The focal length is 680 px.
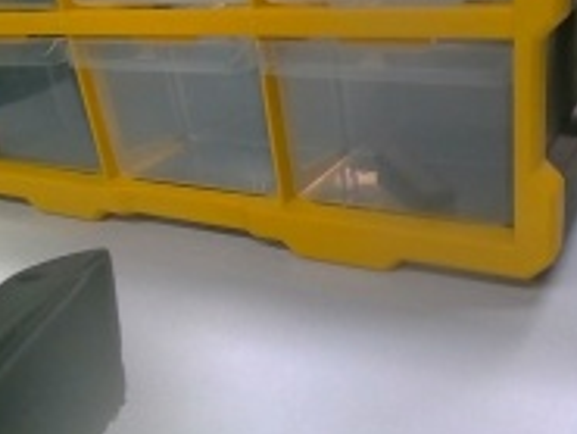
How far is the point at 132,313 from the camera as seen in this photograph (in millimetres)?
316

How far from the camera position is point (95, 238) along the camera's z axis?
39.4 centimetres

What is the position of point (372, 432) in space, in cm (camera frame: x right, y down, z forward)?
(2.8, 7.2, 22.3)

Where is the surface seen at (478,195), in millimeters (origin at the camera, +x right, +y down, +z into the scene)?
(82, -9, 285)

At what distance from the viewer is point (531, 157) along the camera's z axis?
25.6cm

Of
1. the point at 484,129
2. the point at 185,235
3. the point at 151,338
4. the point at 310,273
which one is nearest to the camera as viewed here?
the point at 484,129

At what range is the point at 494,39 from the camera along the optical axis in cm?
24.6

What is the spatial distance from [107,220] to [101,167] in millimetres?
32

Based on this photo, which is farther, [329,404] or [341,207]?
[341,207]

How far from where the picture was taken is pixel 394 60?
27.2 cm

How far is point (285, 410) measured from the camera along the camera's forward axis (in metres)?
0.241

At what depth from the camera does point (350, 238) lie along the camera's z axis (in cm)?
31.6

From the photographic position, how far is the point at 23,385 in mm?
74

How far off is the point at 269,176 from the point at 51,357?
0.271 metres

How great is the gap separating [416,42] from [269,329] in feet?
0.433

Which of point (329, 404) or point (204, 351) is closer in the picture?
point (329, 404)

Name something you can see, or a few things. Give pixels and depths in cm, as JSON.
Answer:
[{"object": "cabinet", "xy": [257, 57], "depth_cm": 30.8}]

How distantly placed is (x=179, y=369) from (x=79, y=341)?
0.193 m
